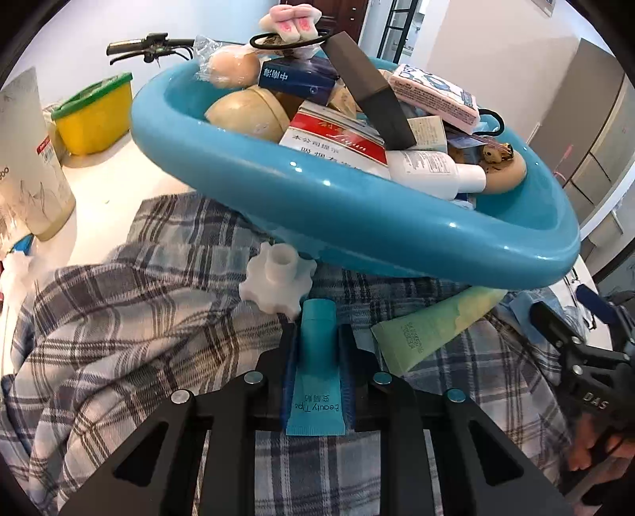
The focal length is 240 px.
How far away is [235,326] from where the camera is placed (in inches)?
4.78

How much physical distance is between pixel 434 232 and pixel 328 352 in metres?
0.078

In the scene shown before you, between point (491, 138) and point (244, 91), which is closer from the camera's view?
point (244, 91)

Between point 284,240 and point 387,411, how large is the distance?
9.5 centimetres

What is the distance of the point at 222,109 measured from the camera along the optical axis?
0.404 ft

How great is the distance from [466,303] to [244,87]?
213mm

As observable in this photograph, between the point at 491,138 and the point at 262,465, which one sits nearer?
the point at 262,465

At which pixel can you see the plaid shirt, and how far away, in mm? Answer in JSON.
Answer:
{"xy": [131, 337], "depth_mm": 109}

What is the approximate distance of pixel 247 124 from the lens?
0.126 m

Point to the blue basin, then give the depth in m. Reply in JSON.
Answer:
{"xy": [357, 222], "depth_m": 0.046}

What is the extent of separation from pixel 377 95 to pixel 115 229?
20.5 centimetres

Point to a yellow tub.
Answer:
(95, 113)

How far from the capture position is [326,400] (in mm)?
92

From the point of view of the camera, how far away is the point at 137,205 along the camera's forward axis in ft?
0.525

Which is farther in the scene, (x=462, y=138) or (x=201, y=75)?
(x=462, y=138)

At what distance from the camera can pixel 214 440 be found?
0.152 ft

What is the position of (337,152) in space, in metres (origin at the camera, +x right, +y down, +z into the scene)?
(0.009, -0.052, 0.101)

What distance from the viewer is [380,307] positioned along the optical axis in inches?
5.70

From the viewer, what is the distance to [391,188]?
48mm

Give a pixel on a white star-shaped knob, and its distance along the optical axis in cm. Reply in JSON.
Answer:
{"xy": [275, 282], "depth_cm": 12.0}

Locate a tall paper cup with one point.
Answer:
(28, 158)

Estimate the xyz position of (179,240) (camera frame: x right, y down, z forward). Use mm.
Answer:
(-92, -18, 146)

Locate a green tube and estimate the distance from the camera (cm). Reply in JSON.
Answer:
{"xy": [432, 324], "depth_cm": 13.0}
